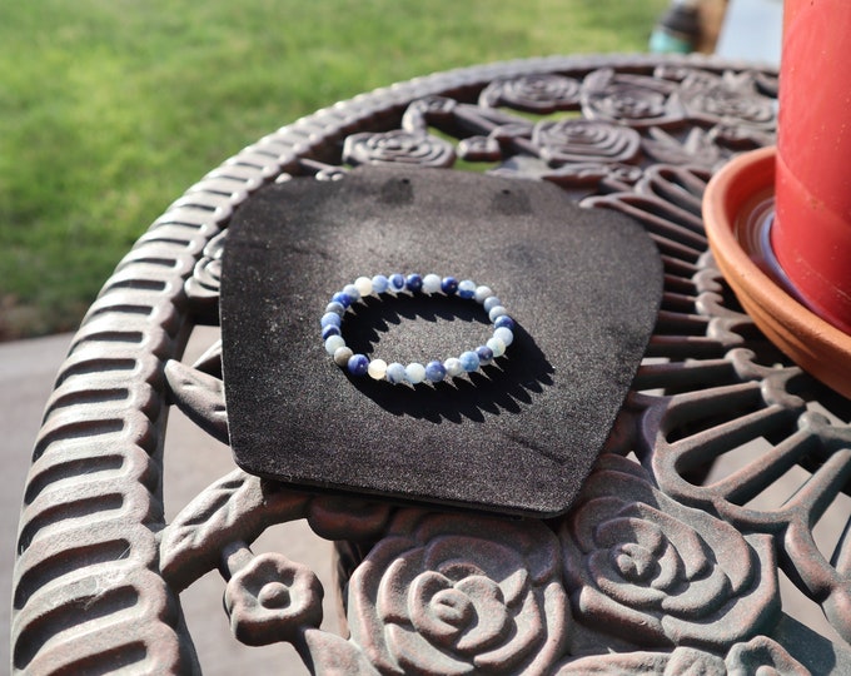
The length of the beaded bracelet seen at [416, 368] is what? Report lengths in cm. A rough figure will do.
7 cm.
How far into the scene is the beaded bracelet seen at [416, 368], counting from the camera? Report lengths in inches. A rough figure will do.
17 in.
